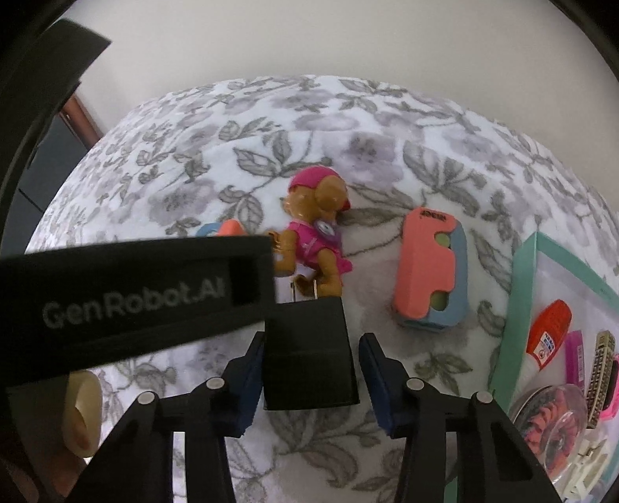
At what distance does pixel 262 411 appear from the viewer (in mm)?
108

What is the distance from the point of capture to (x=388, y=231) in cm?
15.1

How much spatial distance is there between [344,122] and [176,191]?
0.586 ft

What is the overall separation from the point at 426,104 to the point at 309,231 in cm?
24.3

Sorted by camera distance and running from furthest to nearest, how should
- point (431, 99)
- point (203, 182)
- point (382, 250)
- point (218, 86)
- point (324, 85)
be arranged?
point (218, 86) > point (324, 85) > point (431, 99) > point (203, 182) > point (382, 250)

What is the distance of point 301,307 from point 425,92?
32.1cm

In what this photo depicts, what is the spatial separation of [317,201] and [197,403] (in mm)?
112

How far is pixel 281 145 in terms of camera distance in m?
0.200

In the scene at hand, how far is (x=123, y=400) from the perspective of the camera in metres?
0.113

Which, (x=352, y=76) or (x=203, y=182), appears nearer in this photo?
(x=203, y=182)

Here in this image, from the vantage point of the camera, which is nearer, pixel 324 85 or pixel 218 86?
pixel 324 85

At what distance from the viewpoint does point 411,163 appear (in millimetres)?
172

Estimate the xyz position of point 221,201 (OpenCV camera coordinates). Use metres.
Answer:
(-0.072, -0.042, 0.187)

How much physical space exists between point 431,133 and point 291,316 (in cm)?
21.8

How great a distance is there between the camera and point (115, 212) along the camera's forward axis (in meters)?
0.208

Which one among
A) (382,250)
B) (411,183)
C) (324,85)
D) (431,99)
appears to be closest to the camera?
(382,250)

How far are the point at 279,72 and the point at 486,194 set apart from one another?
14.52 inches

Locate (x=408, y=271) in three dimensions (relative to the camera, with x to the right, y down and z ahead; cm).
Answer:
(5.1, 1.0, 11.8)

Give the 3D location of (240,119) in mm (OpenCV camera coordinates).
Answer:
(-84, -164, 256)

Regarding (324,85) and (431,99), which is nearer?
(431,99)

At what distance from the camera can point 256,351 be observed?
0.094 meters

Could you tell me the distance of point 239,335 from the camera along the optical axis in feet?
0.431

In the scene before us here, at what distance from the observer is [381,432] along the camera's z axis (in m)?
0.095
